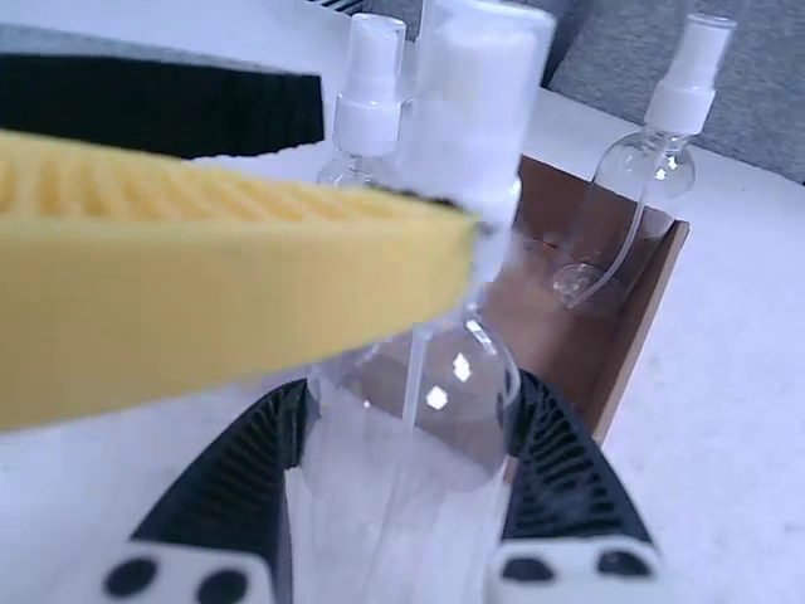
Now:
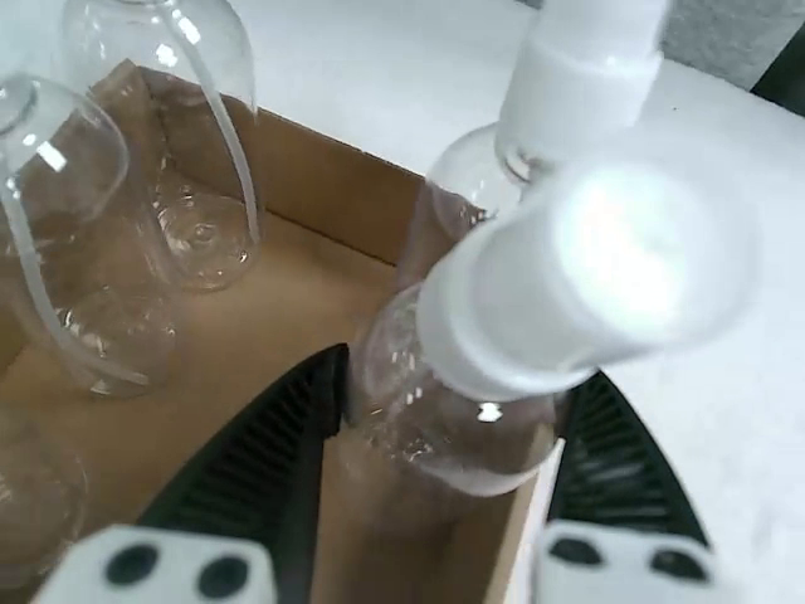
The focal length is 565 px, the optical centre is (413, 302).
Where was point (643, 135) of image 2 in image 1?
[719, 205]
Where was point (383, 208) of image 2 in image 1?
[550, 210]
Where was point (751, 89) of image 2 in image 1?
[801, 182]
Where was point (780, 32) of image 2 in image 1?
out of view
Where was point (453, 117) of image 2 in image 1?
hidden
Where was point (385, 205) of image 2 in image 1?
[552, 208]
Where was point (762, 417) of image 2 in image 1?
out of view
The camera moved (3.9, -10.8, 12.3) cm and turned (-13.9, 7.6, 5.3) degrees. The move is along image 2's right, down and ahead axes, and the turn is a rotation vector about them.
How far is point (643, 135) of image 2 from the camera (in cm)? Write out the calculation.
In image 1: (719, 205)
Lens distortion: small
With the camera's turn undone = (719, 205) rotated by (13.9, -7.6, -5.3) degrees = (631, 40)
Disparity in y = 40 - 135 = -95 px
Pixels from centre = 40 - 302 = -262 px
Depth = (focal length × move down - pixels from centre × move ahead) / disparity = (565 × (-10.8) - (-262) × 12.3) / (-95) = (-6102 - (-3222.6)) / (-95) = -2879.4 / (-95) = 30.3 cm
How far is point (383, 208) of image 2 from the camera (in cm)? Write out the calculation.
In image 1: (550, 210)
Lens distortion: small
With the camera's turn undone = (550, 210) rotated by (13.9, -7.6, -5.3) degrees = (464, 55)
Disparity in y = 55 - 208 = -153 px
Pixels from centre = 55 - 302 = -247 px
Depth = (focal length × move down - pixels from centre × move ahead) / disparity = (565 × (-10.8) - (-247) × 12.3) / (-153) = (-6102 - (-3038.1)) / (-153) = -3063.9 / (-153) = 20.0 cm
